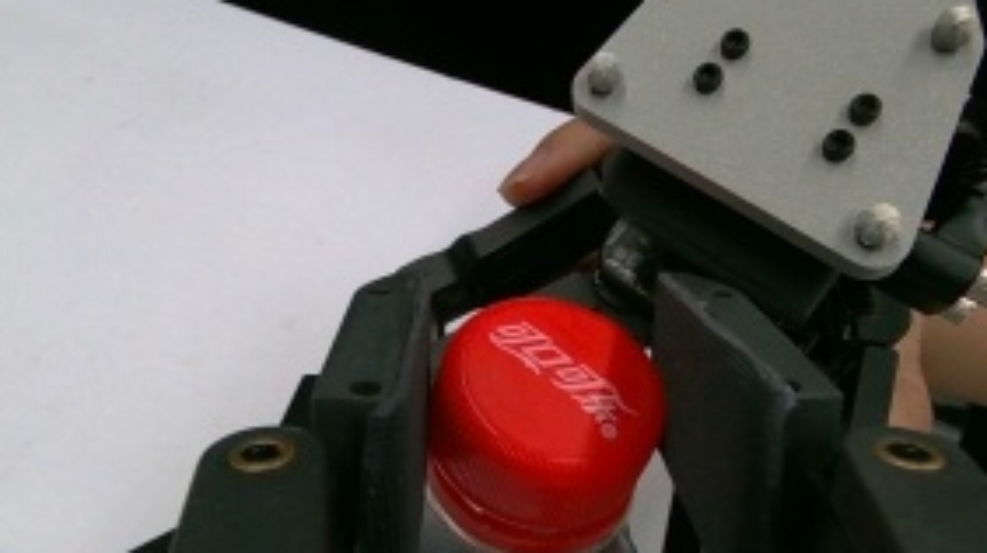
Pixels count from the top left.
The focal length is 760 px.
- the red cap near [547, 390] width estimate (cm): 2.9
